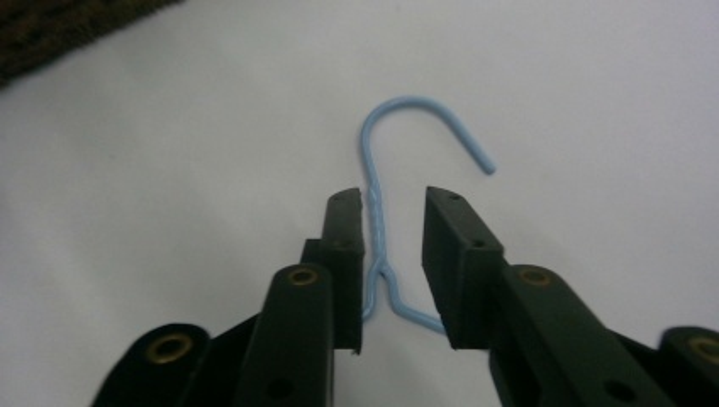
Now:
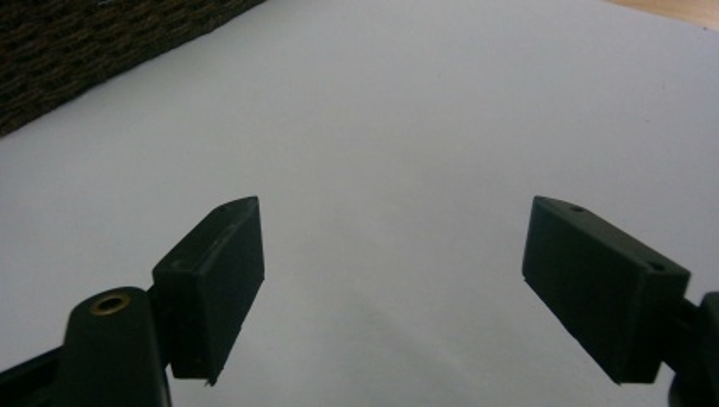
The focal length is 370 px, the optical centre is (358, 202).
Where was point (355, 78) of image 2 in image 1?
[404, 156]
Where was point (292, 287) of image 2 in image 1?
out of view
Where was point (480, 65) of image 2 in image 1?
[609, 164]
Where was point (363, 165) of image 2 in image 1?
[404, 355]
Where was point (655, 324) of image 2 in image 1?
on the gripper
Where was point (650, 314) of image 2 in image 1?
on the gripper
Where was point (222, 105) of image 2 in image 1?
[190, 177]
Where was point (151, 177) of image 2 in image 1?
[71, 314]
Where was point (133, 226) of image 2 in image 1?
out of view
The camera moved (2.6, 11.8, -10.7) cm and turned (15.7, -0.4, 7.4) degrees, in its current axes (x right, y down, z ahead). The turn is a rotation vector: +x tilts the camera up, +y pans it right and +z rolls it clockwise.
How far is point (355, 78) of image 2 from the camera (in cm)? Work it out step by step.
Same point in image 1: (404, 156)
Lens distortion: small
Corrected for the turn = (404, 156) rotated by (-15.7, 0.4, -7.4) degrees = (407, 252)
Disparity in y = 252 - 78 = 174 px
Pixels from centre = 252 - 202 = 50 px
Depth = (focal length * move down - pixels from centre * move ahead) / disparity = (370 * 11.8 - 50 * (-10.7)) / 174 = (4366 - (-535)) / 174 = 4901 / 174 = 28.2 cm
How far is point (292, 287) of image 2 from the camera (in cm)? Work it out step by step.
Same point in image 1: out of view, so can't triangulate
Depth ≈ 18.7 cm
